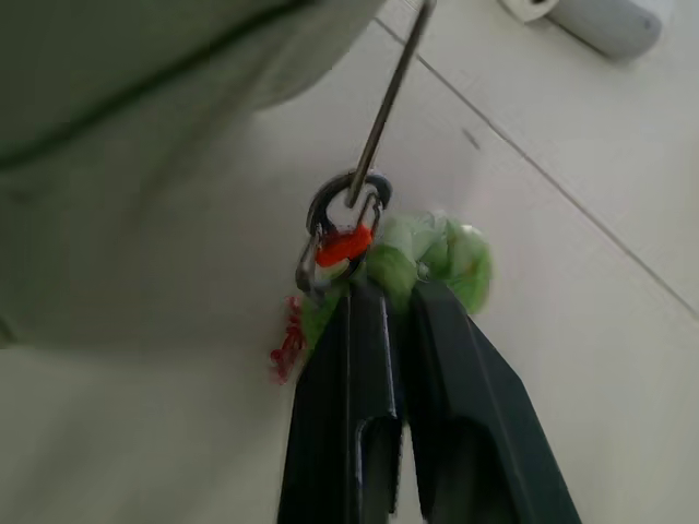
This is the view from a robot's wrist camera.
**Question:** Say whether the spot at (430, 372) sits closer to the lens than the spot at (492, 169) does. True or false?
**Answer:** True.

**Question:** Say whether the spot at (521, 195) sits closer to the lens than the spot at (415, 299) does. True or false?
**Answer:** False.

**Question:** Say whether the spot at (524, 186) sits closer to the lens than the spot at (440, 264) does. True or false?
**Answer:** False.

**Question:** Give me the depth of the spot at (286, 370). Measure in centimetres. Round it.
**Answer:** 12

